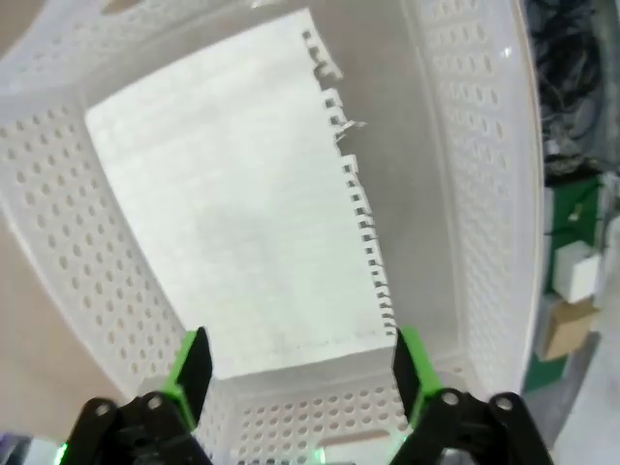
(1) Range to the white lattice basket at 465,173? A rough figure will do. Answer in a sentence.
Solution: The camera is separated from the white lattice basket at 465,173 by 159mm.
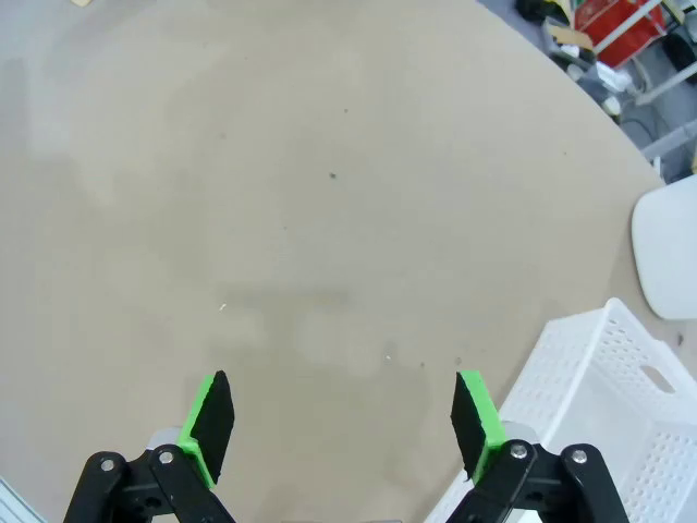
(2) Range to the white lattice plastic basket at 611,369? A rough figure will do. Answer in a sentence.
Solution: The camera is separated from the white lattice plastic basket at 611,369 by 262mm.
